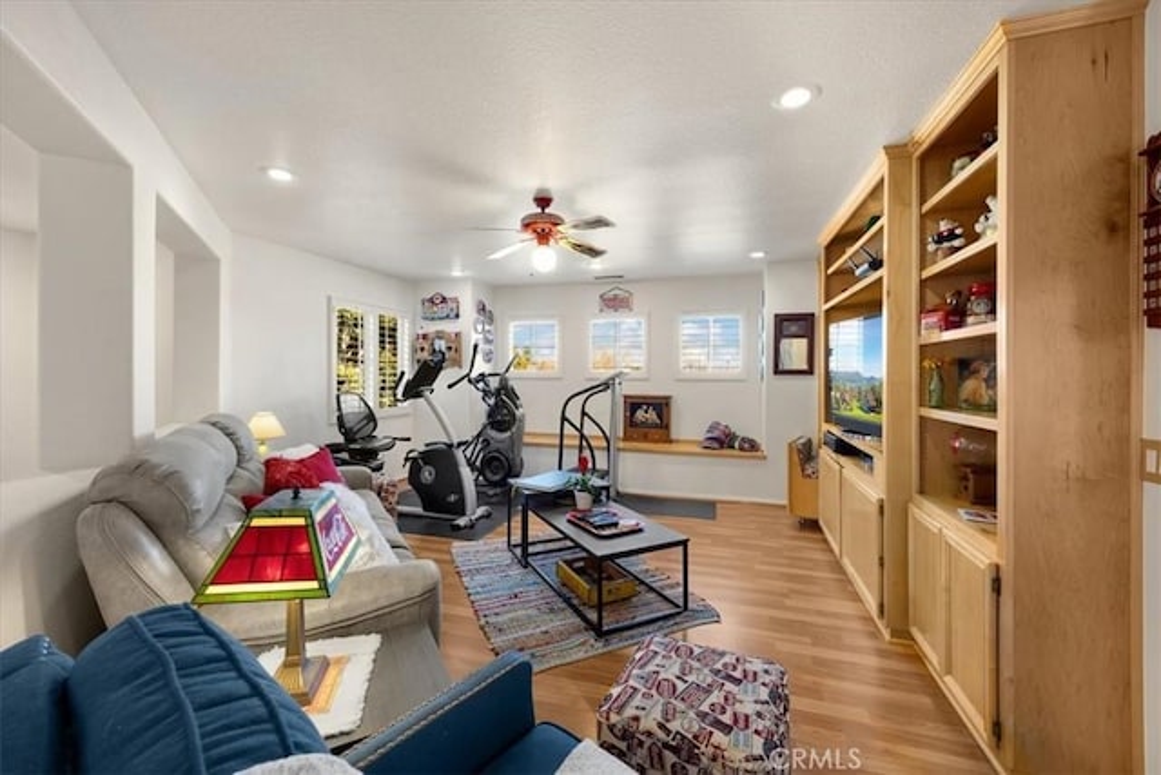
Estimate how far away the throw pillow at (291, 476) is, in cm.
272.0
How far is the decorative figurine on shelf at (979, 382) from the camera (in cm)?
217.6
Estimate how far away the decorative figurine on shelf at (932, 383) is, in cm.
233.6
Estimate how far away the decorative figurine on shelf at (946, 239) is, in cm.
223.4
